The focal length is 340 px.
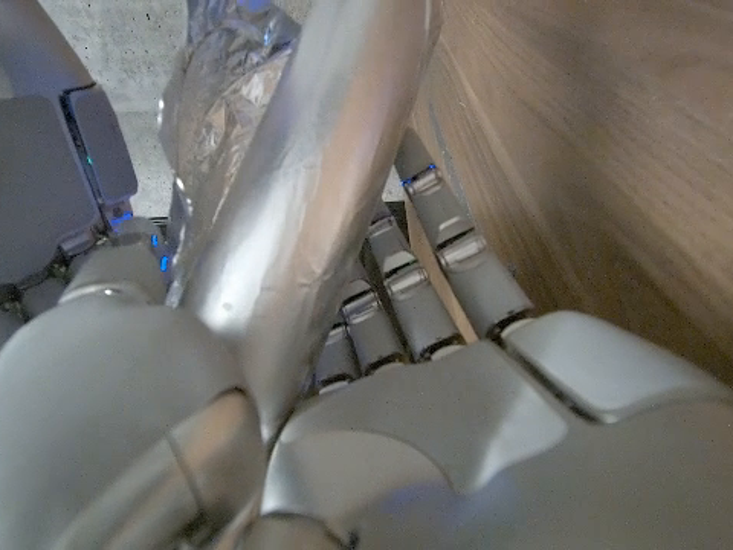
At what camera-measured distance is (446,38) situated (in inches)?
18.74

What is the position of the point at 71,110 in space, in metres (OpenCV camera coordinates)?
(-0.112, -0.057, 0.120)

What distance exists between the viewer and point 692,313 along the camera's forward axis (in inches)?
5.00

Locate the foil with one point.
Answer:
[298,168]

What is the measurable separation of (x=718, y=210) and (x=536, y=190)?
11.5cm

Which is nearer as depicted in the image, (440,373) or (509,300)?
(440,373)

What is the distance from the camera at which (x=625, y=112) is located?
16.1 cm

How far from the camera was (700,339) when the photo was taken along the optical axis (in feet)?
0.408

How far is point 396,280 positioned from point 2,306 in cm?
14.5

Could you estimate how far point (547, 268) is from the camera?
8.43 inches

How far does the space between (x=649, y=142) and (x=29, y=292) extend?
0.827 feet

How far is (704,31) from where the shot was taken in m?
0.128

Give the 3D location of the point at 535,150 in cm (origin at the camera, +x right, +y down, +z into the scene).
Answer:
(10.9, -7.4, 23.5)

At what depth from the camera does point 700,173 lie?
0.127 m

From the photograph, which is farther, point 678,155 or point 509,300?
point 678,155

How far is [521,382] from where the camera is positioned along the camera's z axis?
6.5 cm

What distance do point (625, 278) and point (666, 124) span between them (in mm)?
56

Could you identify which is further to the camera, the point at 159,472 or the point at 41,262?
the point at 41,262
